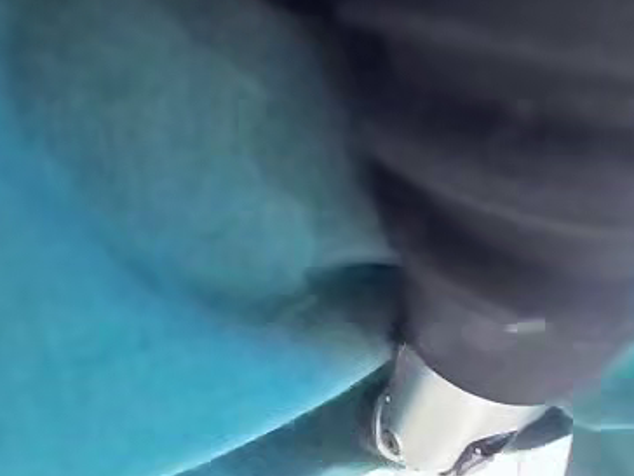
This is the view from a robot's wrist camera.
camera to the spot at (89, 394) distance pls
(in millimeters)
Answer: 74 millimeters
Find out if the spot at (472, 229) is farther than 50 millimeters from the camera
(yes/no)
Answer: yes
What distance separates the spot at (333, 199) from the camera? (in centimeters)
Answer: 8.0 centimeters
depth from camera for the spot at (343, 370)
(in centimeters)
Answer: 7.8 centimeters
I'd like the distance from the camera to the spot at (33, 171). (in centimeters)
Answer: 6.4 centimeters
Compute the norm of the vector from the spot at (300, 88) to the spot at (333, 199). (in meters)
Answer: 0.016 meters
